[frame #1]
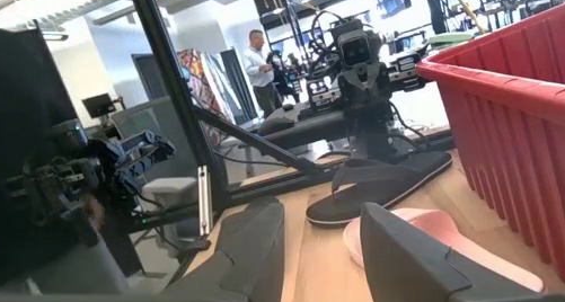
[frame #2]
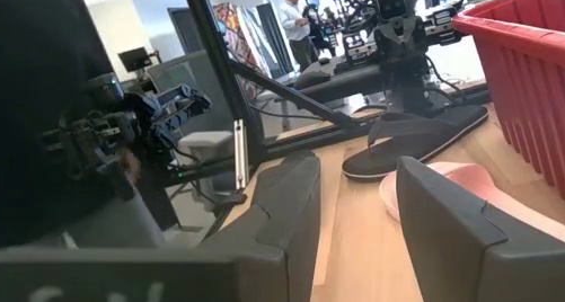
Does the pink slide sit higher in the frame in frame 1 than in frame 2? no
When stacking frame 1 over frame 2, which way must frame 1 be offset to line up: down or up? up
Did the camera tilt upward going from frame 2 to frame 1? yes
